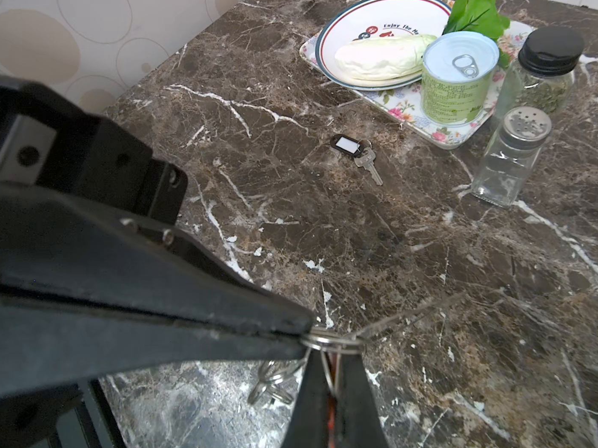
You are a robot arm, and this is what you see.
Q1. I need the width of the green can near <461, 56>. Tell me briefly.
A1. Best guess: 69 mm.

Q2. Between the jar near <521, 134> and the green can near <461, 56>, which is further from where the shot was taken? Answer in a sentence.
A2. The green can, it's more distant.

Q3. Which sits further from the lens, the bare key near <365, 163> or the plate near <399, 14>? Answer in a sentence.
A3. The farther one is the plate.

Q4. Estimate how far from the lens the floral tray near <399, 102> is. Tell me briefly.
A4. Close to 372 mm.

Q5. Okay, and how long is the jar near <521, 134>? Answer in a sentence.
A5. I'd guess 89 mm.

